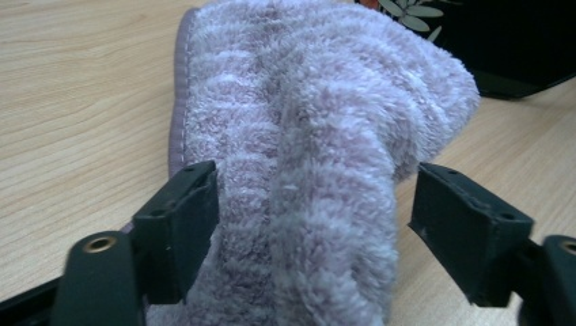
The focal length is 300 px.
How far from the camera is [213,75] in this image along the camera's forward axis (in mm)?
106

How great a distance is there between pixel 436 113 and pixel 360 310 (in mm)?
56

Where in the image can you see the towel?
(306, 155)

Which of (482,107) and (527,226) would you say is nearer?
(527,226)

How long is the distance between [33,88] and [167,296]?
182 millimetres

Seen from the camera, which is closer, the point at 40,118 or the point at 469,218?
the point at 469,218

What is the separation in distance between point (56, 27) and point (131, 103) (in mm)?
114

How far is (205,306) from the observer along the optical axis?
0.082m

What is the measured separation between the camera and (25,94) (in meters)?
0.172

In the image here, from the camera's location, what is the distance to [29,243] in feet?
0.386

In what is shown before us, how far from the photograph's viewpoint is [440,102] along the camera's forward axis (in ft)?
0.273

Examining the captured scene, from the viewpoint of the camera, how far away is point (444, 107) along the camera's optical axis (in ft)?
0.274

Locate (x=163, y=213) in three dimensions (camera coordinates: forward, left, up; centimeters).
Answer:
(6.5, 2.7, -1.1)

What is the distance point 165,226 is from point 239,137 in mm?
42

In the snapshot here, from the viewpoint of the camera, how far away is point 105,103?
17.3 cm

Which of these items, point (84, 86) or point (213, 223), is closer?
point (213, 223)

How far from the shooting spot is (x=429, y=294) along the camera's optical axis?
11.9cm

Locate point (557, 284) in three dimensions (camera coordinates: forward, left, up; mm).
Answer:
(50, -46, -21)
